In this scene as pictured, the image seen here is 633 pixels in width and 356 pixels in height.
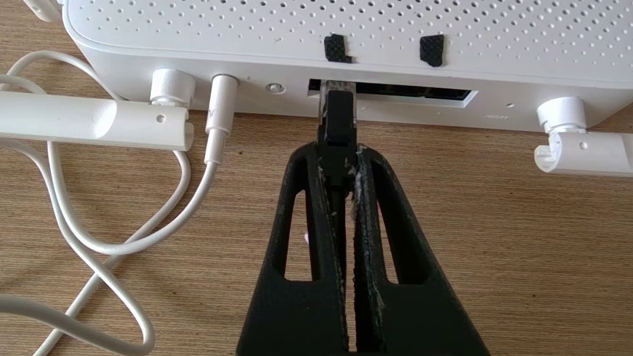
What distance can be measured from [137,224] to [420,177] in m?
0.101

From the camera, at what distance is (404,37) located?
0.430 ft

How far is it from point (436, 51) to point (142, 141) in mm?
94

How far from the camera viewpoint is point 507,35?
135 millimetres

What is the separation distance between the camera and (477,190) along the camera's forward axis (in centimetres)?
15.5

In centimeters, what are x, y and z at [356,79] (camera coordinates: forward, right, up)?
(13.2, 1.2, 3.1)

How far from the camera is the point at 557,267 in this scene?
5.85 inches

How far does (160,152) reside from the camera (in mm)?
147

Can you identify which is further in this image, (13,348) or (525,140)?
(525,140)

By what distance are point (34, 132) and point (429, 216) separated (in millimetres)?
130

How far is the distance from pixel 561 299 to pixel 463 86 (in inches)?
3.17

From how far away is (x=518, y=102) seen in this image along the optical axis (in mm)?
143

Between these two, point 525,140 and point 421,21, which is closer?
point 421,21

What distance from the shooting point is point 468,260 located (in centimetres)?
14.6

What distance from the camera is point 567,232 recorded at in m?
0.153

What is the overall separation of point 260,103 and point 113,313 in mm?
83

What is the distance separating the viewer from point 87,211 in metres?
0.138

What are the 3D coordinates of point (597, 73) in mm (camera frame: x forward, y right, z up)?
(134, 89, 33)

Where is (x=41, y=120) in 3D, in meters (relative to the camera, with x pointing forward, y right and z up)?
(0.119, -0.082, 0.017)

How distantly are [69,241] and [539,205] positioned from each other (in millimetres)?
163
